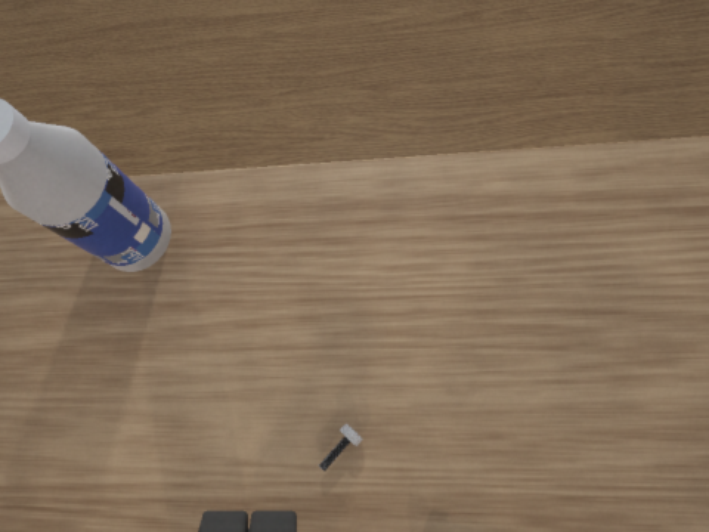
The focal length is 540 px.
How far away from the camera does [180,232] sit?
15.69 inches

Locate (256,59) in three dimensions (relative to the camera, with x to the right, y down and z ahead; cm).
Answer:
(-27.3, -57.0, 147.0)

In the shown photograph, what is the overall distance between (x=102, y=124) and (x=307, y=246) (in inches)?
51.83

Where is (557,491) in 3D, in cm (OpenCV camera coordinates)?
(11.9, 13.3, 32.6)

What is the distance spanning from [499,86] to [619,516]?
1.23 metres

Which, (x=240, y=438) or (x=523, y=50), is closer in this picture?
(x=240, y=438)

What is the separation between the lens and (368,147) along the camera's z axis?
135.7cm

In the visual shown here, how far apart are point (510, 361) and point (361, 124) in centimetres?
111.4

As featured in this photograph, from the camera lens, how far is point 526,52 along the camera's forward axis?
139.7cm

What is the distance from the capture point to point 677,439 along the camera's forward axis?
33.0 cm

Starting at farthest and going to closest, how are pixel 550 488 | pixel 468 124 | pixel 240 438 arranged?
pixel 468 124
pixel 240 438
pixel 550 488

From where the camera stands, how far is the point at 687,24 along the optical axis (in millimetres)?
1379

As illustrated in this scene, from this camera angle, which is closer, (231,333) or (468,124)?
(231,333)

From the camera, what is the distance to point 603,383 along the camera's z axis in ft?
1.12

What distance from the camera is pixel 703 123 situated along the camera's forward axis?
1.30 metres

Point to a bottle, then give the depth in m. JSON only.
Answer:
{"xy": [67, 185], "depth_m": 0.284}

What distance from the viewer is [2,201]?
1.383ft

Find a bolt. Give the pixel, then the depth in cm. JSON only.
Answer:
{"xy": [341, 445], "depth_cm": 33.4}

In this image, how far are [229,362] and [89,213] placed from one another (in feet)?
0.44
